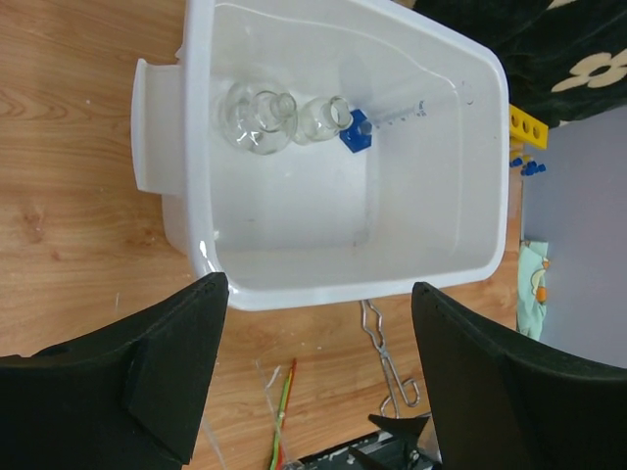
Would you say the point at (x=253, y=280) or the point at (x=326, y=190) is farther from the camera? the point at (x=326, y=190)
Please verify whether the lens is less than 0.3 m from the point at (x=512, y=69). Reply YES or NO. NO
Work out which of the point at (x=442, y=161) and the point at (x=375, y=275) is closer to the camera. the point at (x=375, y=275)
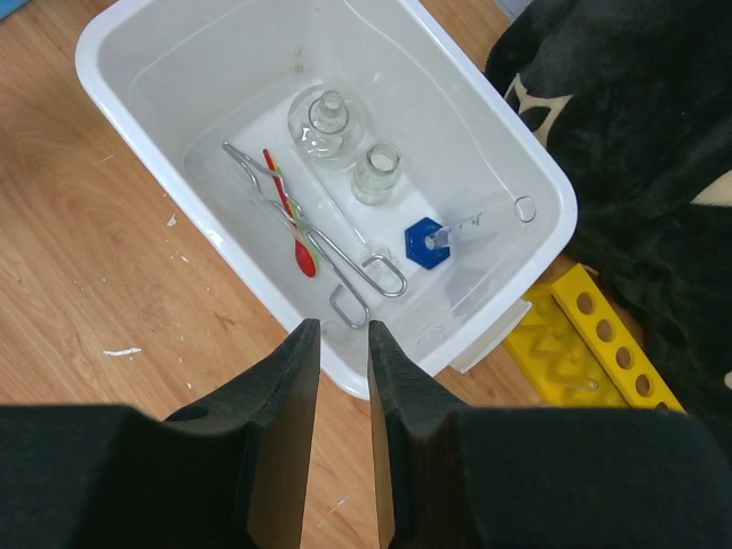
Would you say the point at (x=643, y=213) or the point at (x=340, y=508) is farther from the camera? the point at (x=340, y=508)
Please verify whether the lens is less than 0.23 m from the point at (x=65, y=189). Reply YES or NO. NO
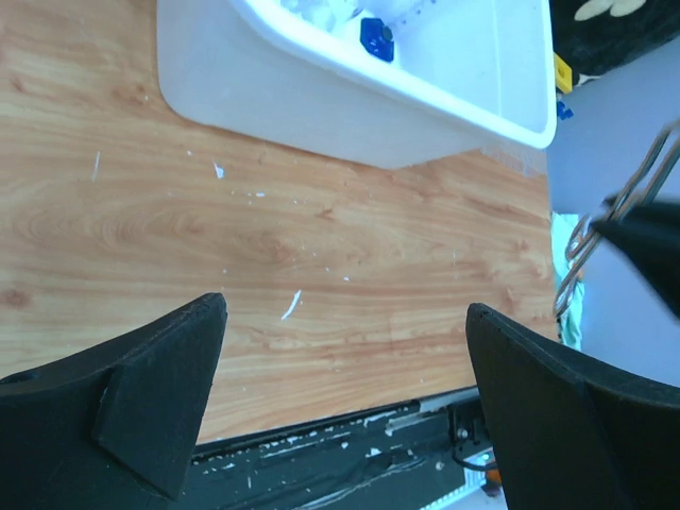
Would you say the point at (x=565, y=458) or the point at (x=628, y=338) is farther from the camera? the point at (x=628, y=338)
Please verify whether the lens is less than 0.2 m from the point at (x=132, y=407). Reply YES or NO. YES
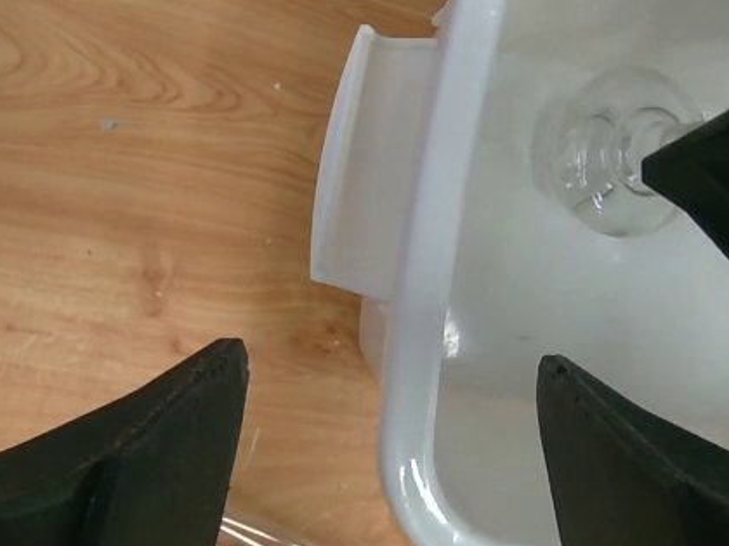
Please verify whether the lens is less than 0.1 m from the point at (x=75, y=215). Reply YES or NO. NO
